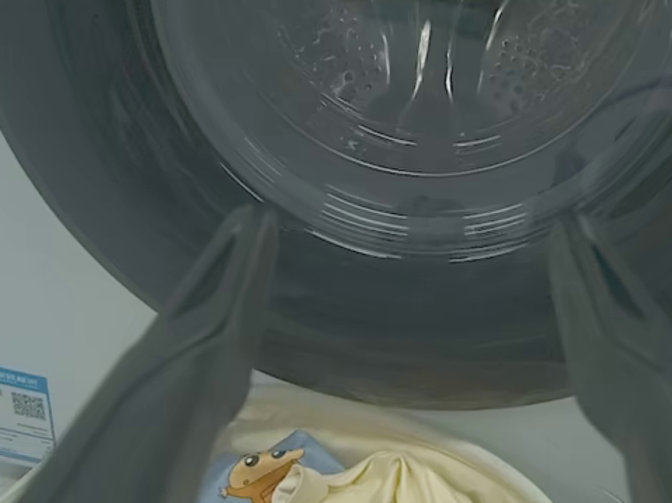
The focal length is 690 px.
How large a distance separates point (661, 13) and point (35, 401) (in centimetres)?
53.5

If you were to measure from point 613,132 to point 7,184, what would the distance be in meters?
0.378

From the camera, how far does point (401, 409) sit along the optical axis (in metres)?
0.493

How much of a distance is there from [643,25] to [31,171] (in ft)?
1.159

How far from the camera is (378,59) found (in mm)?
396

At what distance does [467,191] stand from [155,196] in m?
0.187

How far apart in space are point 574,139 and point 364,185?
0.436 ft

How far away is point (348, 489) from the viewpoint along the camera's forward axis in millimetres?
471

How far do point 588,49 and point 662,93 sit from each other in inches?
1.85

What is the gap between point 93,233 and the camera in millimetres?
435

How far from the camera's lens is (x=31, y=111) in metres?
0.398

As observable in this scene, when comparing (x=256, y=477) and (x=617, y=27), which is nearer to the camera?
(x=617, y=27)

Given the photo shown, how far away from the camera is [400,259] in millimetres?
431

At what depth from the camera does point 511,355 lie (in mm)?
424

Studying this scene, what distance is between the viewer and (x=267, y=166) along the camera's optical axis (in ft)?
1.433

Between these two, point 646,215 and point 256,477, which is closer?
point 646,215

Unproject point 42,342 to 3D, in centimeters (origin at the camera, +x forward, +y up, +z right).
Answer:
(55.2, -6.5, -21.3)

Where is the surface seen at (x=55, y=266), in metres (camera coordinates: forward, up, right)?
(0.504, -0.009, -0.189)

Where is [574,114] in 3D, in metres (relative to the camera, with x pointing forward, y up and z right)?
(0.382, 0.078, 0.136)

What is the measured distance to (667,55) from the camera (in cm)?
33.7
